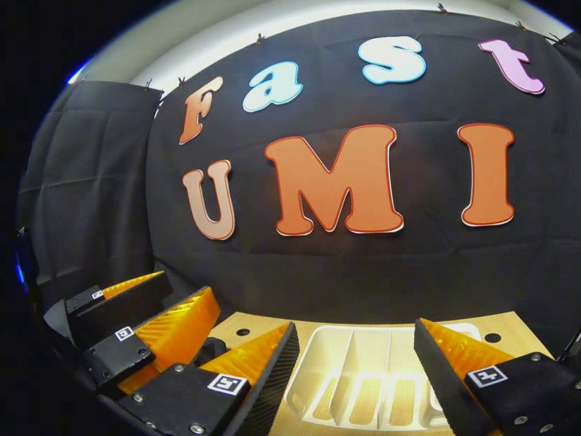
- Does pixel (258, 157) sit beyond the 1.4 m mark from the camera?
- No.
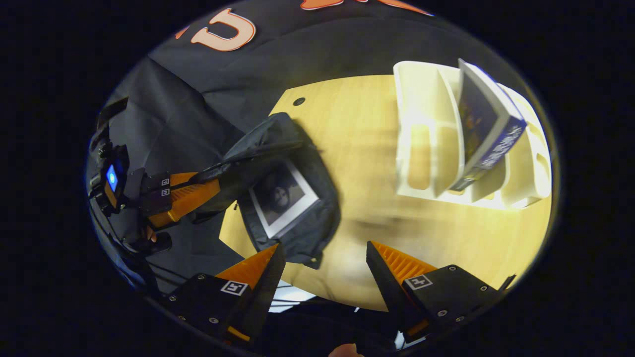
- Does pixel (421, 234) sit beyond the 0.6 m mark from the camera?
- No.
